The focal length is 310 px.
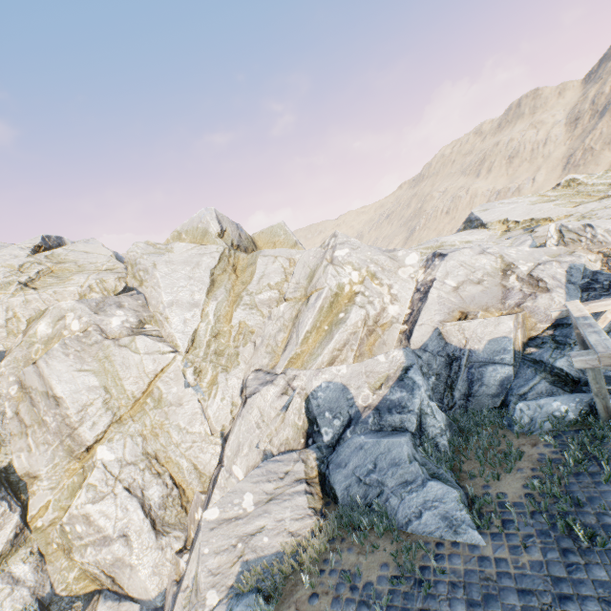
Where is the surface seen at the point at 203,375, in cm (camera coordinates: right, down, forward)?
(-511, 353, 1537)

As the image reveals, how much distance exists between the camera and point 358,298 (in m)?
13.2

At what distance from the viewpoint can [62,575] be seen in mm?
13445

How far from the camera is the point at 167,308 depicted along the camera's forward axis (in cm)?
1659

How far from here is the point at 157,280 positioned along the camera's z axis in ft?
57.9

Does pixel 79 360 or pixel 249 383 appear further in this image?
pixel 79 360

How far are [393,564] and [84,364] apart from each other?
640 inches

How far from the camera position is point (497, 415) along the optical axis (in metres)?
8.70

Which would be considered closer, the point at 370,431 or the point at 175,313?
the point at 370,431

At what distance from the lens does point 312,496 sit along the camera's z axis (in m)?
8.05

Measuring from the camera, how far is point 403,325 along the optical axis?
13367mm

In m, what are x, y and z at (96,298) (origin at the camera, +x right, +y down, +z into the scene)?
(-11.89, -0.41, 17.41)

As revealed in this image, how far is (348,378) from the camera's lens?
10.9m

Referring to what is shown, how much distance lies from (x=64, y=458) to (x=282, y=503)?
1305 centimetres

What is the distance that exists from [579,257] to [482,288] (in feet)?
12.2

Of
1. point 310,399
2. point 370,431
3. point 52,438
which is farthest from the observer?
point 52,438

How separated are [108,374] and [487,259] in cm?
1869

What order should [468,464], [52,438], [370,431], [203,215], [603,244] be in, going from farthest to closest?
1. [203,215]
2. [52,438]
3. [603,244]
4. [370,431]
5. [468,464]

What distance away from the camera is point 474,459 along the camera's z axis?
7609 mm

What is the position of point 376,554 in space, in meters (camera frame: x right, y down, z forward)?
(1.42, 4.96, 6.10)

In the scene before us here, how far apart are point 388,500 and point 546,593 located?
3.00 meters

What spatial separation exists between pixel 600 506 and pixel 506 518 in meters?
1.57

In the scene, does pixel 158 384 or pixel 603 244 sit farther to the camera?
pixel 158 384
